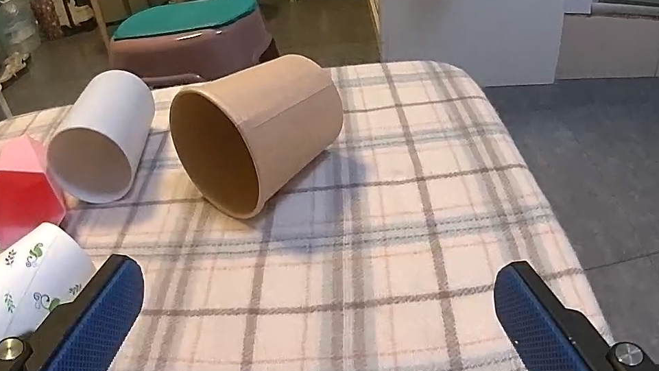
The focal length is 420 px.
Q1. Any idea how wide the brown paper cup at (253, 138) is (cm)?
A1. I'd estimate 7.6 cm.

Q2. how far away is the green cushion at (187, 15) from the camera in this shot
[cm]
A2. 79.8 cm from the camera.

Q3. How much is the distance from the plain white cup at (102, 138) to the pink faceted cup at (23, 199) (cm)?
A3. Roughly 7.7 cm.

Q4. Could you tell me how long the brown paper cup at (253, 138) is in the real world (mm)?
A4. around 118 mm

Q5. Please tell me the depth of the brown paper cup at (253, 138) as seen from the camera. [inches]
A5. It's roughly 8.8 in from the lens.

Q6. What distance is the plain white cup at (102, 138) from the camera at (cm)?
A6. 26.4 cm or so.

